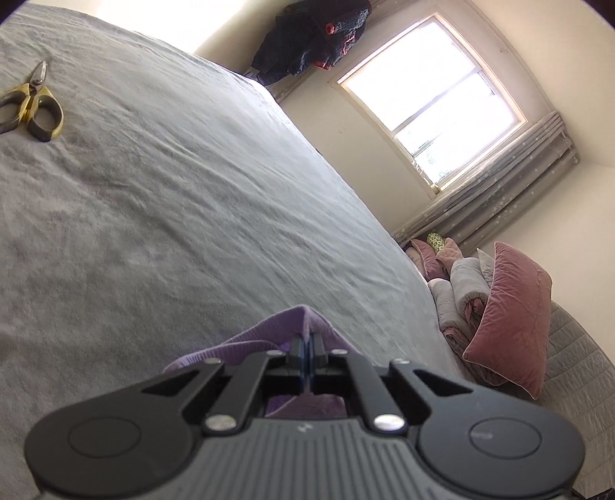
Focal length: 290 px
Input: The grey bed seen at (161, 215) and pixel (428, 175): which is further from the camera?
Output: Pixel (428, 175).
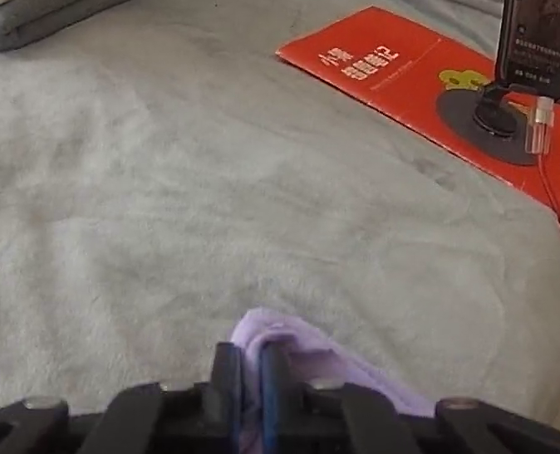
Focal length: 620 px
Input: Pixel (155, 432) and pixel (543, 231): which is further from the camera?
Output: Pixel (543, 231).
